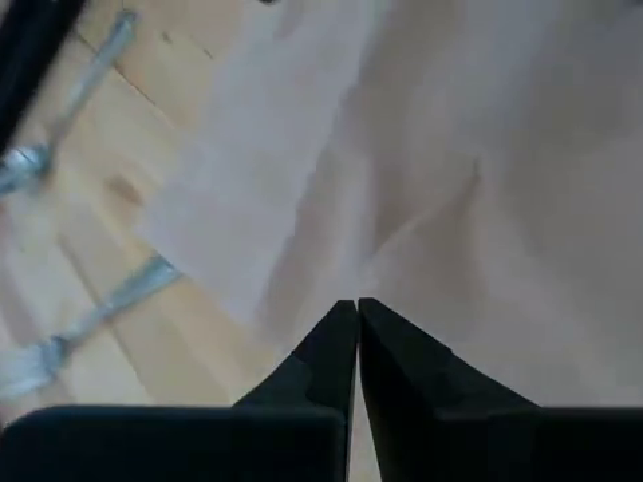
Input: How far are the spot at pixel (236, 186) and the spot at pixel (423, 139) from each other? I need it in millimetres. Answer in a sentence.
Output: The direct distance between the spot at pixel (236, 186) and the spot at pixel (423, 139) works out to 108mm.
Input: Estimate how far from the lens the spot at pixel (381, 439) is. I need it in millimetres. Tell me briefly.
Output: The spot at pixel (381, 439) is at a depth of 85mm.
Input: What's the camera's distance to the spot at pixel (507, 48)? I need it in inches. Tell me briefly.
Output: The spot at pixel (507, 48) sits 7in from the camera.
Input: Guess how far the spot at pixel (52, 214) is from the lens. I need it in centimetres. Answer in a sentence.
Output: Seen from the camera, the spot at pixel (52, 214) lies at a depth of 33cm.
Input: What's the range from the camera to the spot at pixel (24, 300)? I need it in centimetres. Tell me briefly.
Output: The spot at pixel (24, 300) is at a depth of 34cm.
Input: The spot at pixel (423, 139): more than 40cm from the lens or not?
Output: no
